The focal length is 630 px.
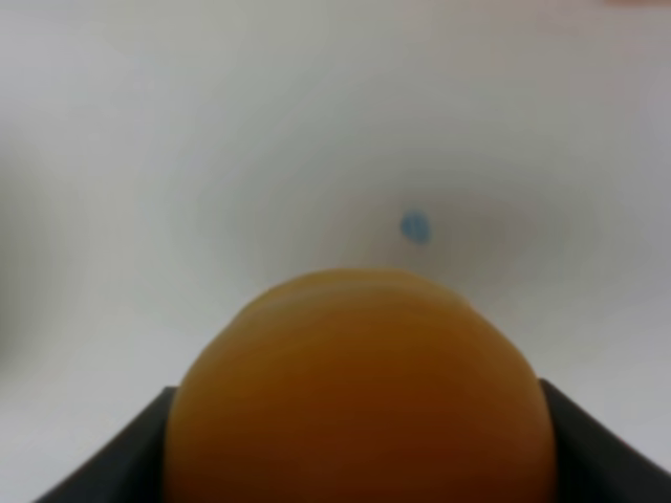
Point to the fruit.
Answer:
[362, 388]

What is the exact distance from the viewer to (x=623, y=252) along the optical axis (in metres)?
0.166

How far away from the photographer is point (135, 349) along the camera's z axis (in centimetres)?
18.4

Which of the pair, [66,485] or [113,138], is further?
[113,138]

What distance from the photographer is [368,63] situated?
0.504 feet

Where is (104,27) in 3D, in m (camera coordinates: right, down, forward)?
(-0.055, -0.055, 0.154)

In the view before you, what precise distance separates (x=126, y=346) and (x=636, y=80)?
152 mm

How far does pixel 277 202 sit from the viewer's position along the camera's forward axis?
16.6 centimetres

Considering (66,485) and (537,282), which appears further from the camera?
(537,282)

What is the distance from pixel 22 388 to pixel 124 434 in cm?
9.5

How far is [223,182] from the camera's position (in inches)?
6.51

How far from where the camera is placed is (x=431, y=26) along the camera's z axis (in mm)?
150

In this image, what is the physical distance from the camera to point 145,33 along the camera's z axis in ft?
0.504

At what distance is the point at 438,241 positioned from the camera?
0.168 metres

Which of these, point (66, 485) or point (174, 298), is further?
point (174, 298)

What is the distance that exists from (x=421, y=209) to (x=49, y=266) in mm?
103

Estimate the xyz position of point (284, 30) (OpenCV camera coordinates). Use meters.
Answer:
(-0.012, -0.054, 0.152)
